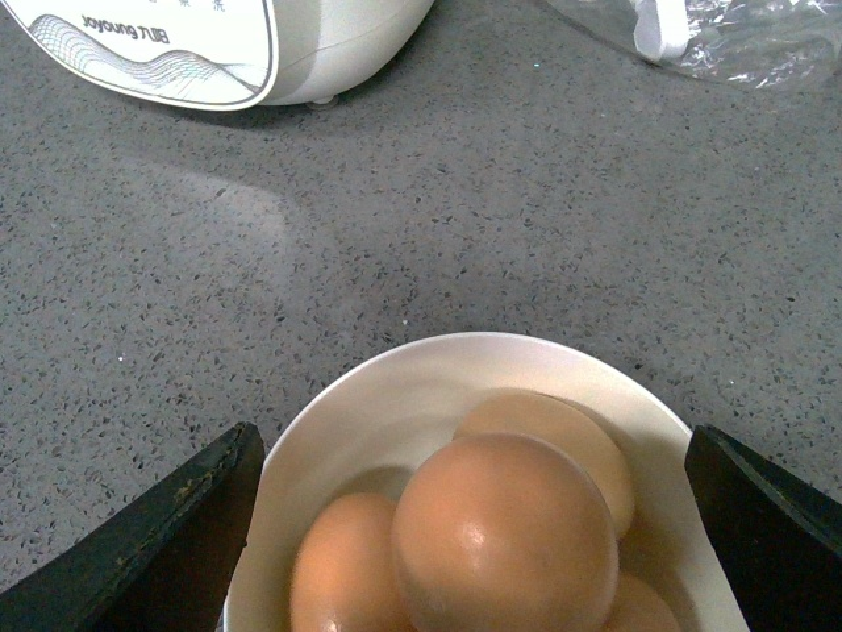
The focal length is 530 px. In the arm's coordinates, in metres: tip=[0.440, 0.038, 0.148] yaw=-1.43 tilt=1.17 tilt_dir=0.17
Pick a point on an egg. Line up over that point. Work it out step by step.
Egg: at (504, 543)
Spot straight below the gripper: (463, 442)
Offset right in the picture ≈ 0.006 m
Offset up in the picture ≈ -0.019 m
Picture right, in the arm's axes = (cos(yaw), sin(yaw)) = (cos(-1.43), sin(-1.43)) = (0.140, -0.990)
Picture up, in the arm's axes = (-sin(yaw), cos(yaw)) = (0.990, 0.140)
Move = offset right × picture right + offset up × picture up = 0.006 × (0.140, -0.990) + (-0.019) × (0.990, 0.140) = (-0.018, -0.009) m
New position = tip + move = (0.440, 0.038) + (-0.018, -0.009) = (0.422, 0.029) m
Length of the move = √((-0.018)² + (-0.009)²) = 0.02012 m
Lined up to begin with (within 0.02 m)? 0.02012 ≥ 0.02, so no
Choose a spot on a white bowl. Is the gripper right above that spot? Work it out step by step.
White bowl: at (372, 427)
Spot straight below the gripper: (463, 442)
Offset right in the picture ≈ -0.024 m
Offset up in the picture ≈ 0.023 m
Picture right, in the arm's axes = (cos(yaw), sin(yaw)) = (cos(-1.43), sin(-1.43)) = (0.140, -0.990)
Picture up, in the arm's axes = (-sin(yaw), cos(yaw)) = (0.990, 0.140)
Move = offset right × picture right + offset up × picture up = -0.024 × (0.140, -0.990) + 0.023 × (0.990, 0.140) = (0.019, 0.027) m
New position = tip + move = (0.440, 0.038) + (0.019, 0.027) = (0.459, 0.065) m
Length of the move = √(0.019² + 0.027²) = 0.033 m
Lined up (within 0.02 m)? 0.033 ≥ 0.02, so no
